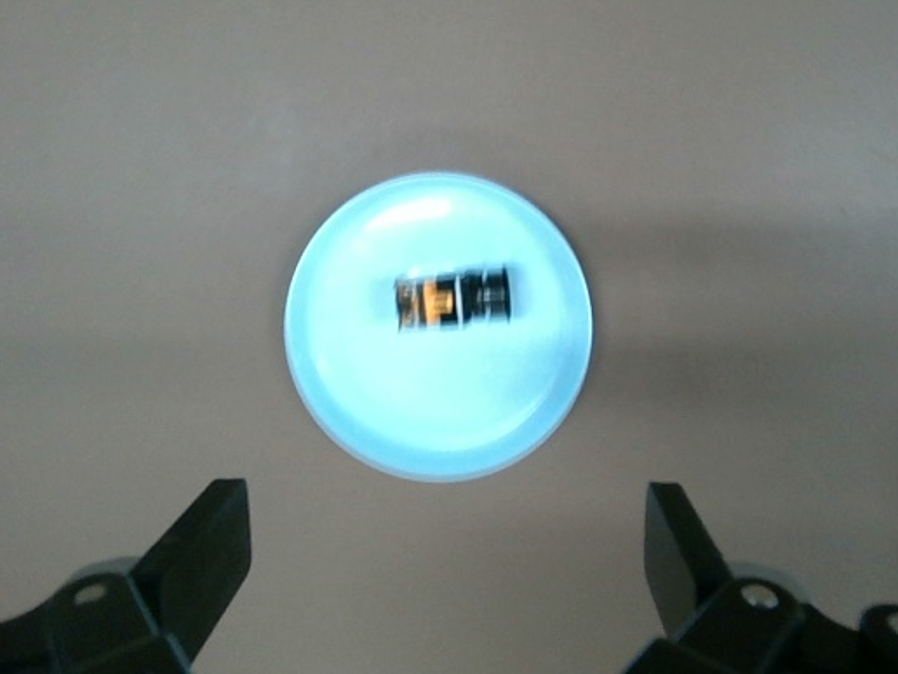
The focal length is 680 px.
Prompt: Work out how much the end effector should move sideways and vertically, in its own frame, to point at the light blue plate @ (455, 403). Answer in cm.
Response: Go 1.2 centimeters left and 4.8 centimeters down.

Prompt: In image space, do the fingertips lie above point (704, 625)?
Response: Yes.

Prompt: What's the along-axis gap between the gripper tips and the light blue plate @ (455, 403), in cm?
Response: The light blue plate @ (455, 403): 25.6 centimeters.

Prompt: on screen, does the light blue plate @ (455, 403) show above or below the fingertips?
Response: In the image, the light blue plate @ (455, 403) is above the fingertips.

